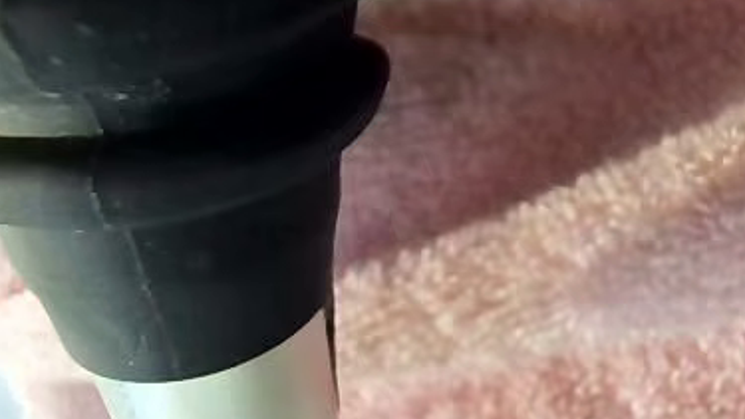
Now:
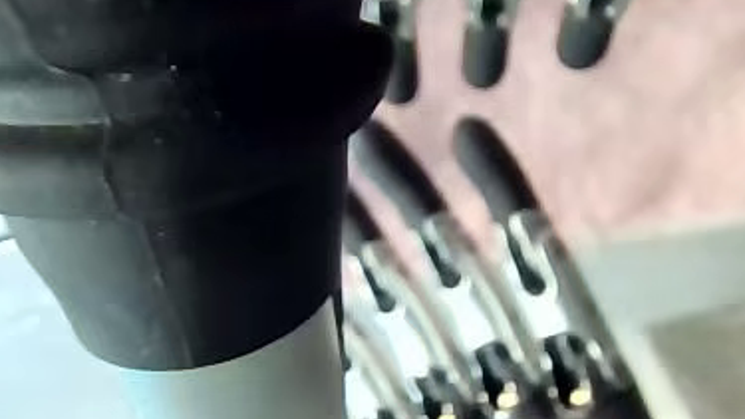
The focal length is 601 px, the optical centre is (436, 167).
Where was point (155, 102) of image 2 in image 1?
on the gripper
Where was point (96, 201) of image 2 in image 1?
on the gripper
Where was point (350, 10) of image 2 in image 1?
on the gripper
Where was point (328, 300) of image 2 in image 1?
on the gripper
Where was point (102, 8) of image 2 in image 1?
on the gripper
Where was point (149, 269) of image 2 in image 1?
on the gripper
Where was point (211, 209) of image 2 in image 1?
on the gripper
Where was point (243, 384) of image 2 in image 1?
on the gripper
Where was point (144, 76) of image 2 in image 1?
on the gripper
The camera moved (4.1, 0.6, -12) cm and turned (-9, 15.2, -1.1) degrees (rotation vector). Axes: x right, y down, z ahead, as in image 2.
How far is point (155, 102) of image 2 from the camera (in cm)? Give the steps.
In image 1: it moves with the camera, so can't triangulate
Estimated depth: about 5.0 cm
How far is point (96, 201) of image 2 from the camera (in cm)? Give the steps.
In image 1: it moves with the camera, so can't triangulate
Estimated depth: about 5.2 cm
